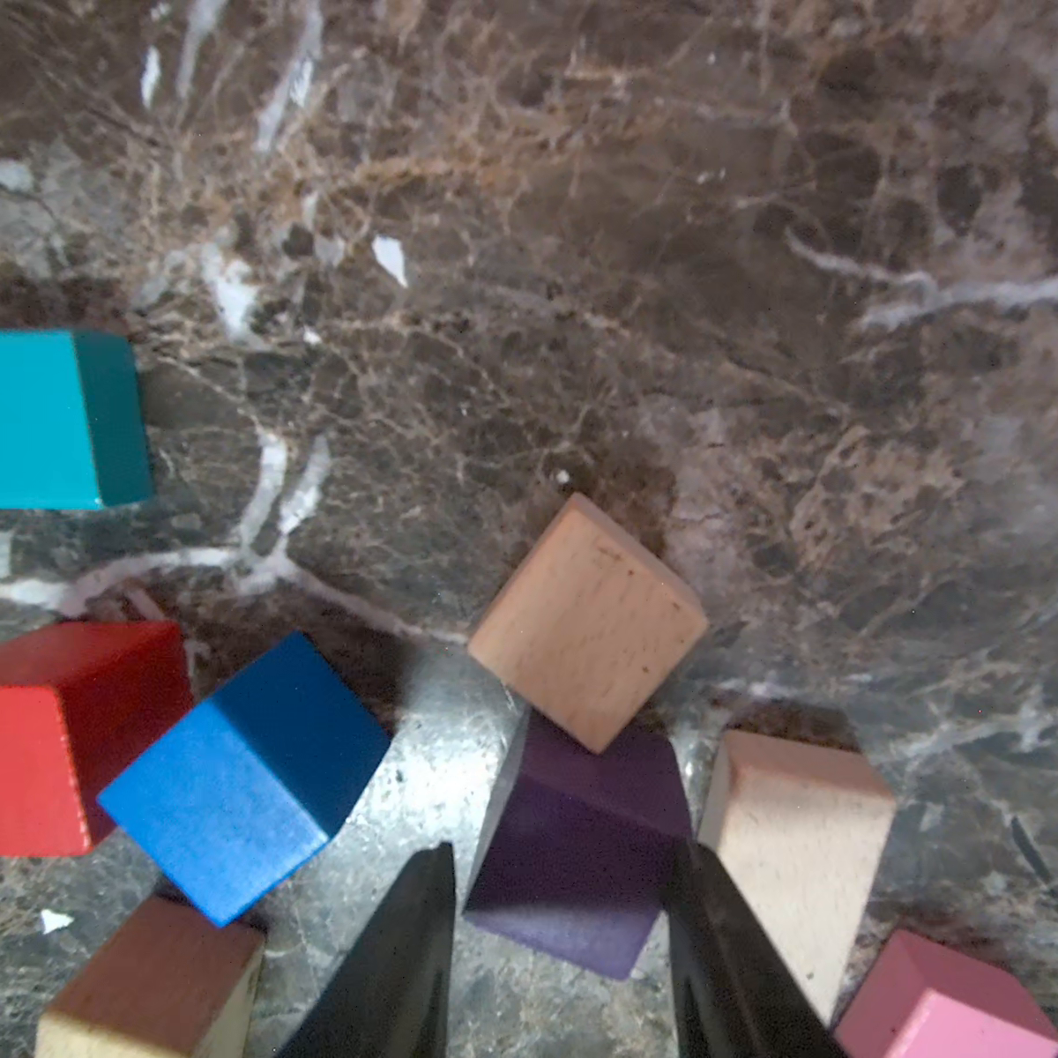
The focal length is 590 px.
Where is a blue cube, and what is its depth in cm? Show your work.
Location: (245, 778)
Edge pixels: (192, 708), (316, 853)
Span in the image = √((316 - 192)² + (853 - 708)²) = 191 px
True span ≈ 2.9 cm
Depth = focal length · true span / span in the image = 590 · 2.9 / 191 = 9.0 cm
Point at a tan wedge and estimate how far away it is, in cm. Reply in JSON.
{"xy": [795, 841], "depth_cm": 10.9}
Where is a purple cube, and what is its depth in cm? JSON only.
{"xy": [585, 786], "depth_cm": 9.7}
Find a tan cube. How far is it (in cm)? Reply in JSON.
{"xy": [590, 623], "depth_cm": 9.8}
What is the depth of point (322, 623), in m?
0.12
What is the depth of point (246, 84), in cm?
10.2
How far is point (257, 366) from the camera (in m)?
0.11
